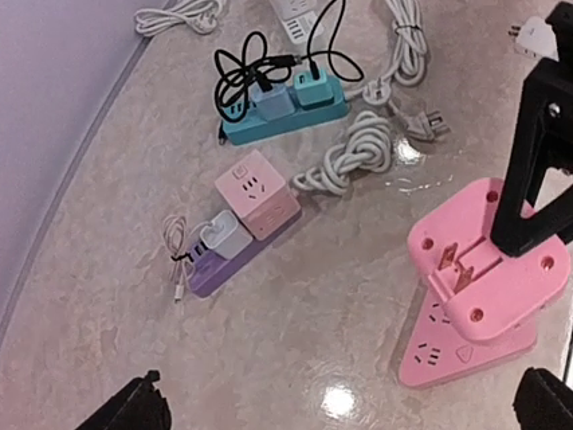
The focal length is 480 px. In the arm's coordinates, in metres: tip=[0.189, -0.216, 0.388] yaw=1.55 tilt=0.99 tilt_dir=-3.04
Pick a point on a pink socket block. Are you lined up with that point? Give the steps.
Pink socket block: pixel (258, 194)
Going straight down, the gripper lands at: (413, 411)
Offset right in the image: about -0.131 m
Offset up in the image: about 0.210 m
Image right, in the arm's axes = (cos(yaw), sin(yaw)) = (cos(1.55), sin(1.55)) = (0.021, 1.000)
Image up, in the arm's axes = (-sin(yaw), cos(yaw)) = (-1.000, 0.021)
Move = offset right * image right + offset up * image up = -0.131 * (0.021, 1.000) + 0.210 * (-1.000, 0.021) = (-0.213, -0.127) m
New position = tip + move = (0.189, -0.216) + (-0.213, -0.127) = (-0.024, -0.343) m
Distance to move = sqrt((-0.213)^2 + (-0.127)^2) = 0.248 m
Lined up (within 0.02 m)? 0.248 >= 0.02, so no
